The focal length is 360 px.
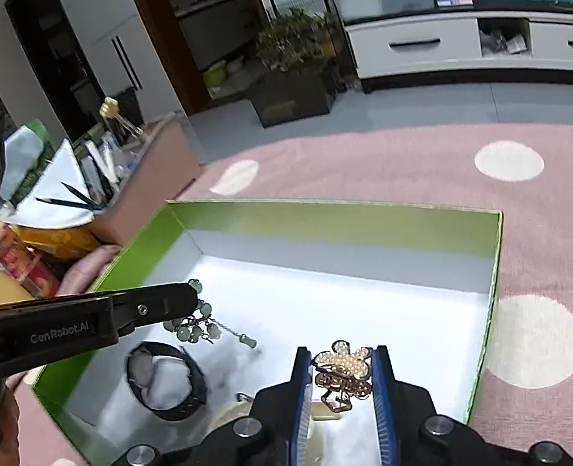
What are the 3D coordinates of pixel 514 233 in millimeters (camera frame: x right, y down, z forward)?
(173, -2, 238)

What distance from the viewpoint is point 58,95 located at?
310.6 centimetres

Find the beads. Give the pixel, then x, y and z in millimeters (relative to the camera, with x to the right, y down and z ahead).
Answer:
(193, 330), at (-60, 60, 220)

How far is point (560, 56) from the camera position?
3.671 feet

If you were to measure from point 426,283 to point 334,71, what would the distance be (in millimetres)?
1722

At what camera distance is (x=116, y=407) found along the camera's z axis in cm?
25.5

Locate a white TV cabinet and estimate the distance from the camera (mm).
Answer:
(525,42), 1213 mm

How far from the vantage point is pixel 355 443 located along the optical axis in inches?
6.82

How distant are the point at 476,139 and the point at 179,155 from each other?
0.384 metres

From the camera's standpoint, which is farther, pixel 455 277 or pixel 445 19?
pixel 445 19

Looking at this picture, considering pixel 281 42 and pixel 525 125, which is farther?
pixel 281 42

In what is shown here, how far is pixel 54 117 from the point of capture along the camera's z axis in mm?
3073

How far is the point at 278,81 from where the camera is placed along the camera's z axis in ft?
5.337

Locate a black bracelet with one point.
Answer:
(168, 384)

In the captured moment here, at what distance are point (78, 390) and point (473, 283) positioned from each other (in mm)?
312

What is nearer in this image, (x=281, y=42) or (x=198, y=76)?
(x=281, y=42)

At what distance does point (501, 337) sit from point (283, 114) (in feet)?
5.548

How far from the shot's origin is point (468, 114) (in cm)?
126.8

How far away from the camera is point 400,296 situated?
0.236 m

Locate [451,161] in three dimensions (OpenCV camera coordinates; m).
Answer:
(0.164, -0.076, 0.334)
